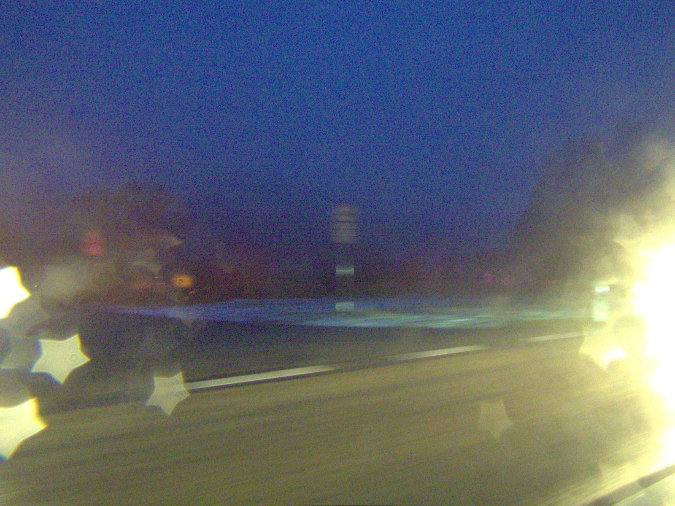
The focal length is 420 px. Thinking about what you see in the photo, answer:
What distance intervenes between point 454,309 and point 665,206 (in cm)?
2635

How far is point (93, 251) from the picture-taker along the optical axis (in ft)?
73.8

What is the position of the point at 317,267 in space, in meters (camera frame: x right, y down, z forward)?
(-1.08, 0.79, 23.52)

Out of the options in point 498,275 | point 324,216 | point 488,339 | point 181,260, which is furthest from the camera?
point 498,275

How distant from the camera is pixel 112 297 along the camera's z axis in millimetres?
20567

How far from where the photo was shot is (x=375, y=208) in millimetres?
12126

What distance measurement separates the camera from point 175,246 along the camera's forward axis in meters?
21.3

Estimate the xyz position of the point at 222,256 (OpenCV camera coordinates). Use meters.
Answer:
(-5.95, 0.16, 21.96)

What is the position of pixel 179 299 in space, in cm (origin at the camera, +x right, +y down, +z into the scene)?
(-740, 209, 1982)

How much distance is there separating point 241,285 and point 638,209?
31.1 m

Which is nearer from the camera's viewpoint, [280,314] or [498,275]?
[280,314]

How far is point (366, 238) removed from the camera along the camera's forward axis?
1223cm

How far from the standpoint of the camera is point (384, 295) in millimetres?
20135

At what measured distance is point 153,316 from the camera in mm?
13297

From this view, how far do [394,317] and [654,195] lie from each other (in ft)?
105

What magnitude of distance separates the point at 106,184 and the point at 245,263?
8310 millimetres

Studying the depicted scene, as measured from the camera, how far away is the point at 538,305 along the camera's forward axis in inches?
557

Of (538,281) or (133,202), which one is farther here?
(538,281)

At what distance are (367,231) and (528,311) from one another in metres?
5.06

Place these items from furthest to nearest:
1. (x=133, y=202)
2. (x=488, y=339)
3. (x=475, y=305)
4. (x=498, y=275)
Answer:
(x=498, y=275) → (x=133, y=202) → (x=475, y=305) → (x=488, y=339)

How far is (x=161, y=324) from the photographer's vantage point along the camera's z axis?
35.0ft

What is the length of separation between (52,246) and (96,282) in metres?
2.58

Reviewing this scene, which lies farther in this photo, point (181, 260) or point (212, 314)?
point (181, 260)
